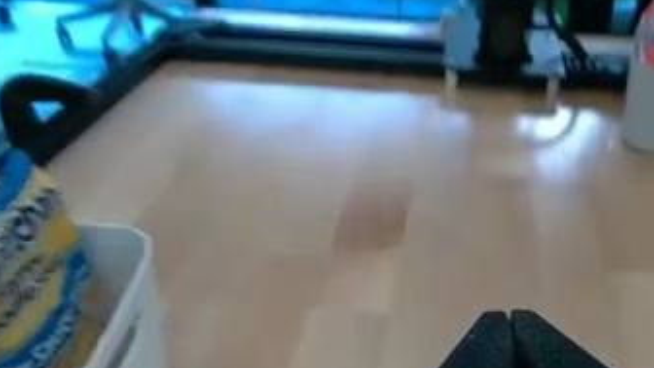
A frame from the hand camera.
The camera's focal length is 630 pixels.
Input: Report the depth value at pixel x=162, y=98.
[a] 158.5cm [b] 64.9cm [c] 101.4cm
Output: [b]
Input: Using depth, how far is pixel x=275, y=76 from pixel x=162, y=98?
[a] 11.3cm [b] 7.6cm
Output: [a]
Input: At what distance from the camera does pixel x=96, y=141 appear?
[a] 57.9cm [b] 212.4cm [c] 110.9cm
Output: [a]
